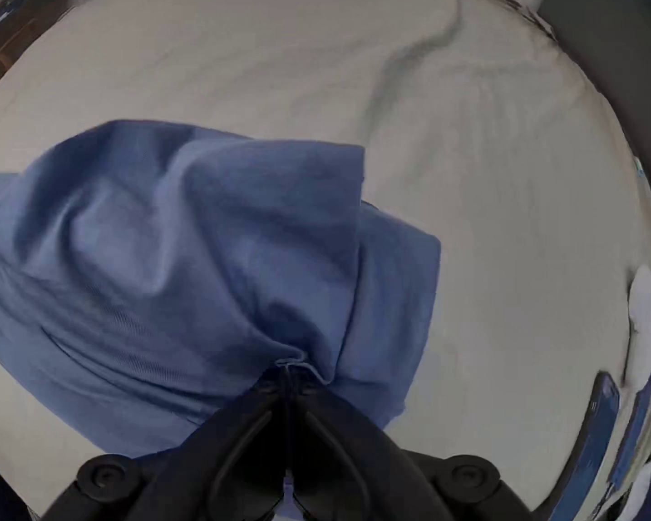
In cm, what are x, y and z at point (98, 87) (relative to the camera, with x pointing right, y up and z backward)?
(-20.6, 16.9, -14.0)

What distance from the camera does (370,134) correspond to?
0.138 metres

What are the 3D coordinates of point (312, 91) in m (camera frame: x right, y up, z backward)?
(-0.005, 0.109, -0.145)

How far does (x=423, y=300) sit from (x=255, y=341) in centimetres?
7.9

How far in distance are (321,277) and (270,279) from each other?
22mm

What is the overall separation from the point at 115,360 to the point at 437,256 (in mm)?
173

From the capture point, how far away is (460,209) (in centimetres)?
13.1

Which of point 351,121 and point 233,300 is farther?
point 351,121

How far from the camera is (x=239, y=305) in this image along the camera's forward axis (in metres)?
0.109

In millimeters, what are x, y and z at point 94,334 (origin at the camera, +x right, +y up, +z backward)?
(-120, -40, -94)

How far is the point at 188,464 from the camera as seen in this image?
0.147 feet

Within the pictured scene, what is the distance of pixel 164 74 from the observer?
5.71 inches

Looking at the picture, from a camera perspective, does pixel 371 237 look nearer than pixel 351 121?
Yes

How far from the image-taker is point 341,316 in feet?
0.356

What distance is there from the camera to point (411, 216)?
0.126 meters

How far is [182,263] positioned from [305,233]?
5.8cm

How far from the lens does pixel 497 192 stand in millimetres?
139

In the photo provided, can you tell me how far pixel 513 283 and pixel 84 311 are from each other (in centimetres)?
23.8

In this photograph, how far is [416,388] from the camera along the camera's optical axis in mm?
105

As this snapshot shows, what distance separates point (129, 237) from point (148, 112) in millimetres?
99

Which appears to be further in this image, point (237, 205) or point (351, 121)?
point (351, 121)
